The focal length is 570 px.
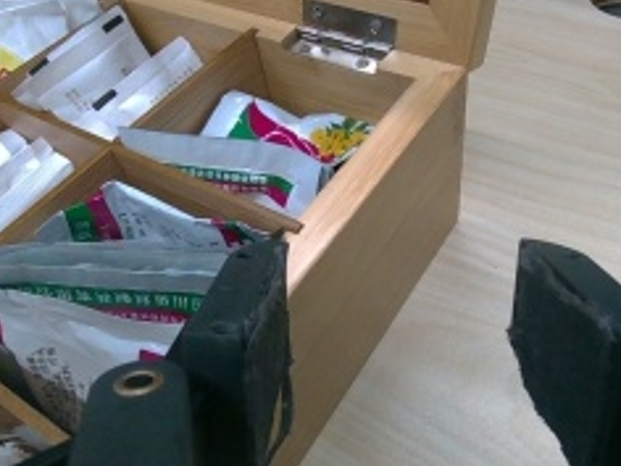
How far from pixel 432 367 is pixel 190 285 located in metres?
0.10

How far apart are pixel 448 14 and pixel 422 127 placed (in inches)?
1.60

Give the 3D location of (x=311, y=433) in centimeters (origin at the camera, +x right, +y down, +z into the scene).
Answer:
(0.1, 6.4, 18.2)

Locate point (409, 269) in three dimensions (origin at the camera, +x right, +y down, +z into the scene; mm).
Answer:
(36, 13, 204)

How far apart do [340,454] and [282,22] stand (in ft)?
0.50

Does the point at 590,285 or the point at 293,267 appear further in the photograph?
the point at 293,267

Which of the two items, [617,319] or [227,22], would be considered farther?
[227,22]

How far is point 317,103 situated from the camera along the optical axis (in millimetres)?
212

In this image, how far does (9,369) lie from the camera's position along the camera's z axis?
15.8 cm

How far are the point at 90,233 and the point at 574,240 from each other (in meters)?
0.18

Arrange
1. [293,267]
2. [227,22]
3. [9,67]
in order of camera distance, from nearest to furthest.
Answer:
1. [293,267]
2. [227,22]
3. [9,67]

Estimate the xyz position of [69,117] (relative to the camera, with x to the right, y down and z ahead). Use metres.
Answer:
(-0.091, -0.044, 0.224)

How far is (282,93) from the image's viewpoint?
21.8 cm

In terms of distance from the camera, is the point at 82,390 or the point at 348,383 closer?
the point at 82,390

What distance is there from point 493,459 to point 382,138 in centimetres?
10.5

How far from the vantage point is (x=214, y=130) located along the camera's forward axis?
201 mm

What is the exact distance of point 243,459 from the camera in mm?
74

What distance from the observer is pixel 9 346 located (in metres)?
0.15

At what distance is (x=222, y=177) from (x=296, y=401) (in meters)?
0.07

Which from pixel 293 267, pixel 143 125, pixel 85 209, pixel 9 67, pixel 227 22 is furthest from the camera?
pixel 9 67

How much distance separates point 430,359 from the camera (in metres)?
0.20

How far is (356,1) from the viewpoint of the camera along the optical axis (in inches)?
7.65

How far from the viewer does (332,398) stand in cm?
18.6
